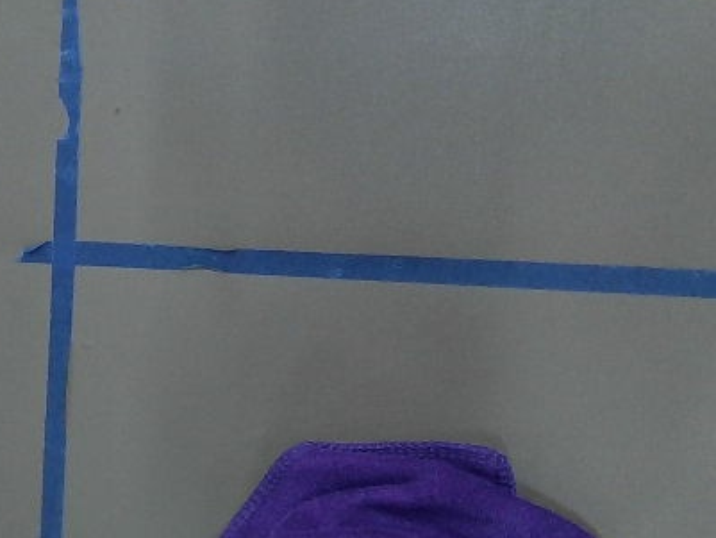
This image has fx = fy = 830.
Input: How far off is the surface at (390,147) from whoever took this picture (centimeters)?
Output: 31.5 cm
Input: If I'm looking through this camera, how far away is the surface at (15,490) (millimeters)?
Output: 329 mm
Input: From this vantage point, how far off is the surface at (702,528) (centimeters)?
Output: 30.4 cm
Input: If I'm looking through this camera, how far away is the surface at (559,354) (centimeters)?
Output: 30.9 cm
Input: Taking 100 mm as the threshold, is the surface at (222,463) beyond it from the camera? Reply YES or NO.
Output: YES
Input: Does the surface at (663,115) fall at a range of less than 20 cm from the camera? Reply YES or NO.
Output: NO
